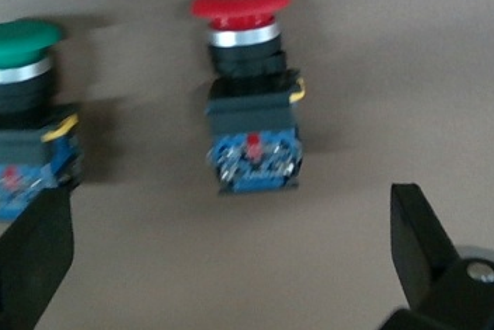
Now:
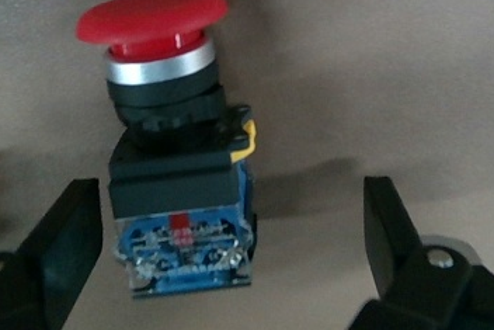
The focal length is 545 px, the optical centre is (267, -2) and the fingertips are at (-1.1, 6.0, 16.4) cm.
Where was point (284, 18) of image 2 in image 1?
[325, 10]
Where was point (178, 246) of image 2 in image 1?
[251, 157]
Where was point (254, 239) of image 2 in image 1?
[303, 154]
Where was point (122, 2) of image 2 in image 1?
out of view
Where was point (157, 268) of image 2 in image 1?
[236, 174]
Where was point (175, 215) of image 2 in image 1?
[250, 135]
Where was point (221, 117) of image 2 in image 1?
[282, 72]
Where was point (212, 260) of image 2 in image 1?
[273, 168]
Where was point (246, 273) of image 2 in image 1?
[295, 178]
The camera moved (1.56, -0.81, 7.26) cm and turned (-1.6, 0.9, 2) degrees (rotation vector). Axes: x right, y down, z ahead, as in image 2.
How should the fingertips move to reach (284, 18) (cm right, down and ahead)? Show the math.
Match in image 1: (325, 10)
Lens distortion: small
With the camera's turn undone = (325, 10) rotated by (1.6, -0.9, -2) degrees = (316, -7)
Shift in x = 316 - 284 = 32 px
Pixels from centre = 316 - 267 = 49 px
Depth = (focal length × move right - pixels from centre × move ahead) / shift = (545 × 1.56 - 49 × 7.26) / 32 = (850.2 - 355.74) / 32 = 494.46 / 32 = 15.5 cm
Right of the camera = (x - centre x) × depth / focal length = (284 - 267) × 15.5 / 545 = 0.5 cm
Down from the camera = (y - centre y) × depth / focal length = (18 - (-2)) × 15.5 / 545 = 0.6 cm
From the fingertips = (right, down, depth) - fingertips = (0.5, 0.6, 15.5) - (-1.1, 6.0, 16.4) = (1.6, -5.4, -0.9) cm
Between the fingers? no
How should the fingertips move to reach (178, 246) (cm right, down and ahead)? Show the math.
Match in image 1: (251, 157)
Lens distortion: small
With the camera's turn undone = (251, 157) rotated by (1.6, -0.9, -2) degrees = (248, 141)
Shift in y = 141 - 246 = -105 px
Pixels from centre = 141 - (-2) = 143 px
Depth = (focal length × move down - pixels from centre × move ahead) / shift = (545 × (-0.81) - 143 × 7.26) / (-105) = (-441.45 - 1038.18) / (-105) = -1479.63 / (-105) = 14.1 cm
Right of the camera = (x - centre x) × depth / focal length = (178 - 267) × 14.1 / 545 = -2.3 cm
Down from the camera = (y - centre y) × depth / focal length = (246 - (-2)) × 14.1 / 545 = 6.4 cm
From the fingertips = (right, down, depth) - fingertips = (-2.3, 6.4, 14.1) - (-1.1, 6.0, 16.4) = (-1.2, 0.4, -2.3) cm
Between the fingers? yes
